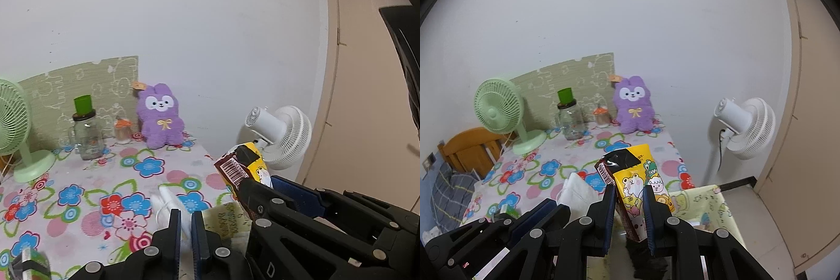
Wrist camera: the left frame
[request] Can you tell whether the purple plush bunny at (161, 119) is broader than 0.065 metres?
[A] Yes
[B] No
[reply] [A] Yes
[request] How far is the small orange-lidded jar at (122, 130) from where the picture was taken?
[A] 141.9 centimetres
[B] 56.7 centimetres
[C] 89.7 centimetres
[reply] [B] 56.7 centimetres
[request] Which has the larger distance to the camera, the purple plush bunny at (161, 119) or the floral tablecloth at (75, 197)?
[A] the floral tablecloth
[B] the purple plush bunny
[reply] [B] the purple plush bunny
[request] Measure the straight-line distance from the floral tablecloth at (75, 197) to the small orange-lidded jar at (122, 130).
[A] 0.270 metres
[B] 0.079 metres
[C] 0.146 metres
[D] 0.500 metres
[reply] [A] 0.270 metres
